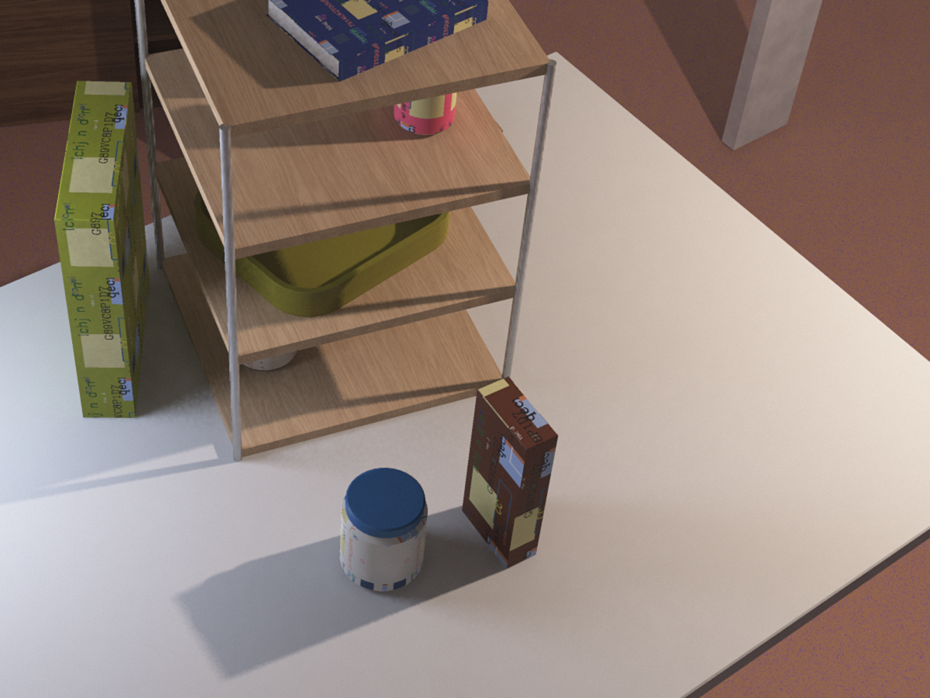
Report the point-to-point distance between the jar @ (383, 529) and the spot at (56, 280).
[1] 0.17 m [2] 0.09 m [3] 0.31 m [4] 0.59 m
[4]
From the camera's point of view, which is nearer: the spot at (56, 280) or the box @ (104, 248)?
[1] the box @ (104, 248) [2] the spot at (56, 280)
[1]
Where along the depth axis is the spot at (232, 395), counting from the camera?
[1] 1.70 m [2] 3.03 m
[1]
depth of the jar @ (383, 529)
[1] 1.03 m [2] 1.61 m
[2]
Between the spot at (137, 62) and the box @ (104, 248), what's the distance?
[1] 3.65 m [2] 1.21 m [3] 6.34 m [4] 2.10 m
[4]
